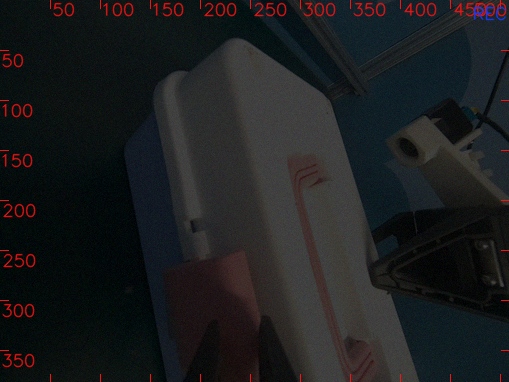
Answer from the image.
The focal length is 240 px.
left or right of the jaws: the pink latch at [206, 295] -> Left.
